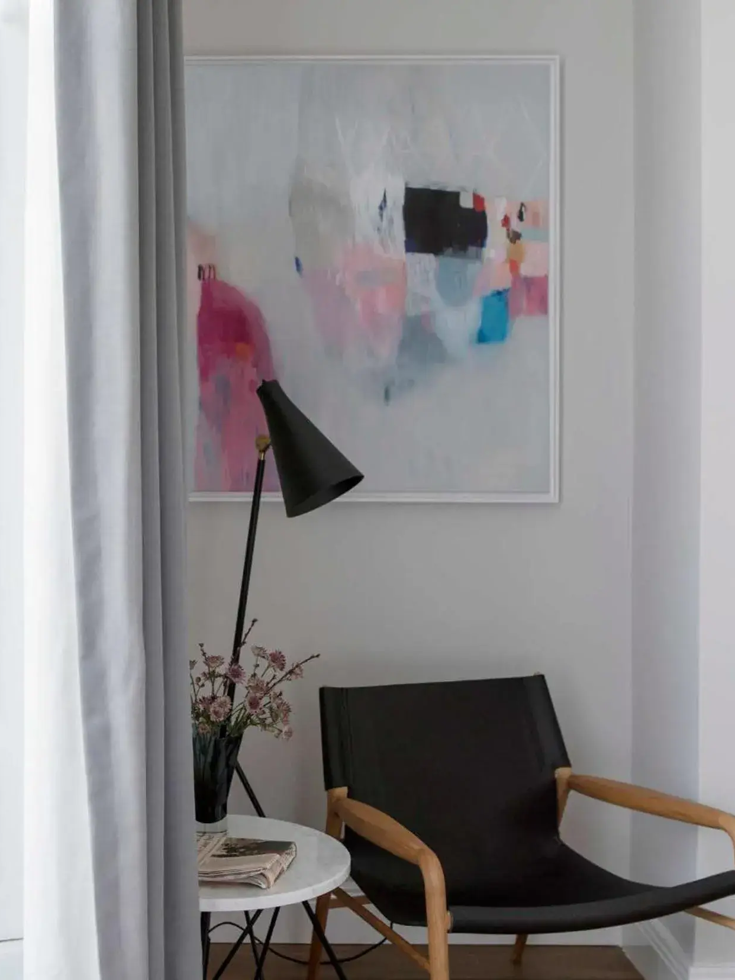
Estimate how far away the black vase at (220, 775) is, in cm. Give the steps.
Edge pixels: (218, 733), (214, 831)
Real size: about 19.4 cm
Size in pixels = sqrt((218 - 214)^2 + (831 - 733)^2) = 98 px
Focal length: about 1030 px
Depth = focal length * real size / size in pixels = 1030 * 19.4 / 98 = 203.9 cm
